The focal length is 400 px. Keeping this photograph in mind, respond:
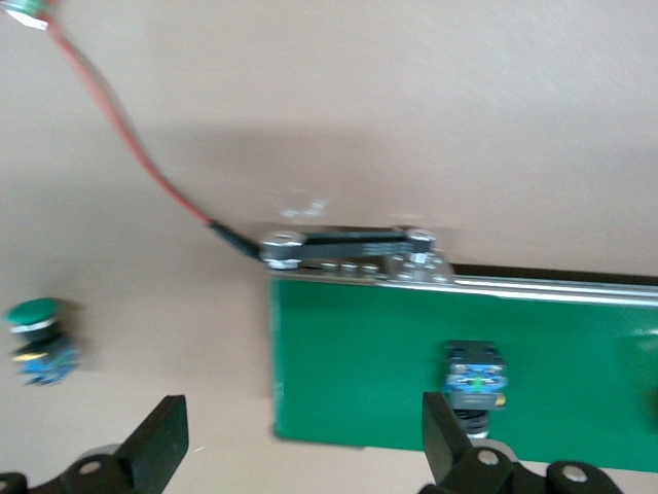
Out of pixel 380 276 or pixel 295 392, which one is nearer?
pixel 380 276

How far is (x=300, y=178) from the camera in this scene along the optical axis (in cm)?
32.3

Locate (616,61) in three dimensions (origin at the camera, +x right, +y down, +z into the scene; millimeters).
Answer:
(198, -132, 275)

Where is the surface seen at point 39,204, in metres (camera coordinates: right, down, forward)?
(-0.260, -0.042, 0.351)

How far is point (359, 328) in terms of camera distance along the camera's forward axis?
28.9cm

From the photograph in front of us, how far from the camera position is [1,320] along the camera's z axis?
0.40 m

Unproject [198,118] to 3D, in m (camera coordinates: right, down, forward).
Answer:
(-0.105, -0.104, 0.312)

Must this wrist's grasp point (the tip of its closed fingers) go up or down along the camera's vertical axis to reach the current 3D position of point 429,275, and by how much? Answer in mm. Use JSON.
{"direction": "up", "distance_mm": 45}

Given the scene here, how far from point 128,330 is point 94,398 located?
10.6 cm

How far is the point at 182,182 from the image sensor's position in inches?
13.09

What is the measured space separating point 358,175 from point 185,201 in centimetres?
14.8

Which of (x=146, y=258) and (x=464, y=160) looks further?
(x=146, y=258)

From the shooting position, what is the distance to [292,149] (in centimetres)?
31.5

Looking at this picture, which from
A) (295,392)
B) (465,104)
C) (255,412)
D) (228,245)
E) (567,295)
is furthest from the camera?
(255,412)

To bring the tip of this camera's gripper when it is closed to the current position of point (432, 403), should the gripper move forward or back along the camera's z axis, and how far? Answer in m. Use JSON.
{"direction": "back", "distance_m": 0.025}

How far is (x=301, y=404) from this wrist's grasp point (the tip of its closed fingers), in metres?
0.17

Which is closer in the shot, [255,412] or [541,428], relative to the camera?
[541,428]

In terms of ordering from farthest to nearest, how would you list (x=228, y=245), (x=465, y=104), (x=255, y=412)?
1. (x=255, y=412)
2. (x=228, y=245)
3. (x=465, y=104)

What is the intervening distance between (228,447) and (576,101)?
0.46 meters

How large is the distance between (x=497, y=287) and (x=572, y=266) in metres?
0.10

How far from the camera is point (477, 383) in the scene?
11.03 inches

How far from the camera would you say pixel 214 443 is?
1.442 feet

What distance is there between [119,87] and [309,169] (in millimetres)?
161

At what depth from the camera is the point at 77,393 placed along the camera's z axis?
429 millimetres

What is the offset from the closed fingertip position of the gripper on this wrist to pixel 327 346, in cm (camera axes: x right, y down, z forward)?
(0.7, 0.8, 13.3)

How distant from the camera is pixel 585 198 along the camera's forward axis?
31.0cm

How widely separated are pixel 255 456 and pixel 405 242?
0.31 metres
